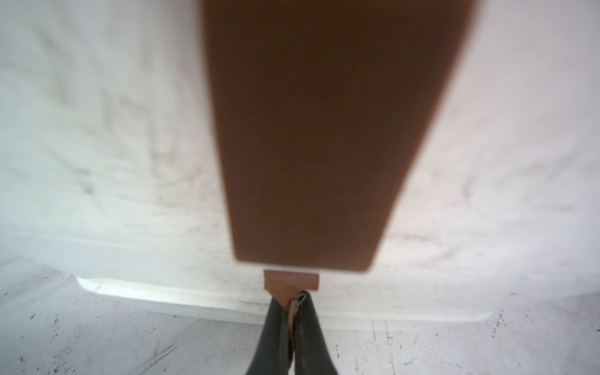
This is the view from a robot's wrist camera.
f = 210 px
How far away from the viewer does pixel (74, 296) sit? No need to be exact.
about 0.19m
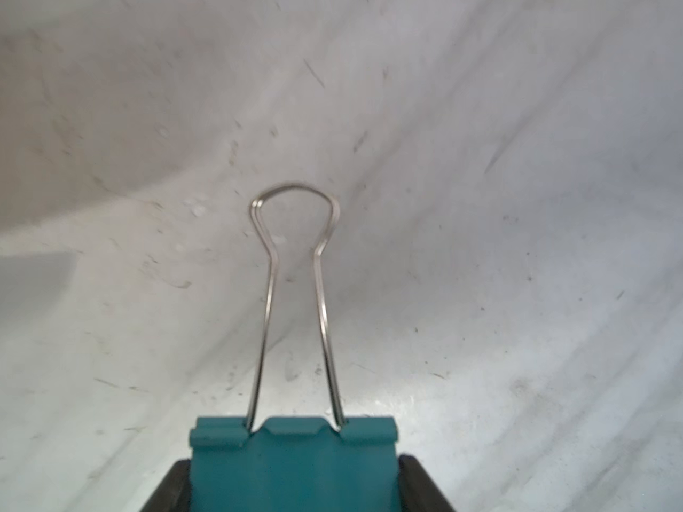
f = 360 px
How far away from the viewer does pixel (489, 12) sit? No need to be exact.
about 0.16m
